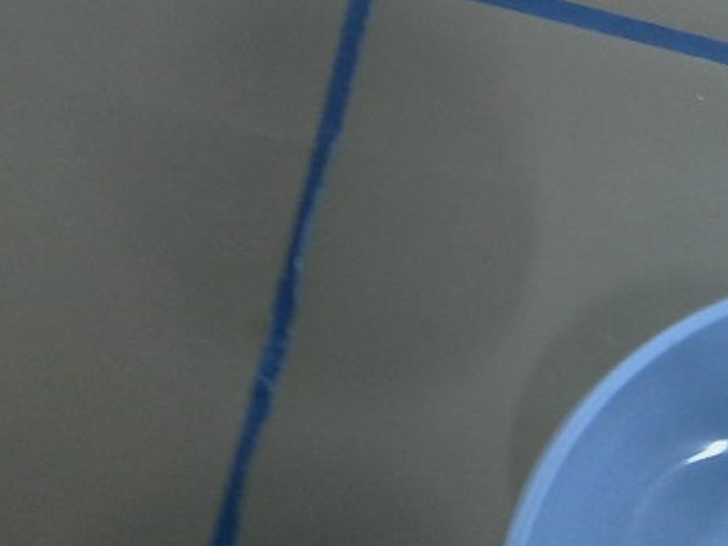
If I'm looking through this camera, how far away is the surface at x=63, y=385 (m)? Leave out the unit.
0.334
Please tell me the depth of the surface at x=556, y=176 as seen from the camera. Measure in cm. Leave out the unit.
34.4
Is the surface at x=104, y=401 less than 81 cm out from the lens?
yes
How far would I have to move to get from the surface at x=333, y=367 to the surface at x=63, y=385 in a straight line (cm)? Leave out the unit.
10.4
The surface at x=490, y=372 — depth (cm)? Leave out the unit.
34.4
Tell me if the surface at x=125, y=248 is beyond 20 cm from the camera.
yes
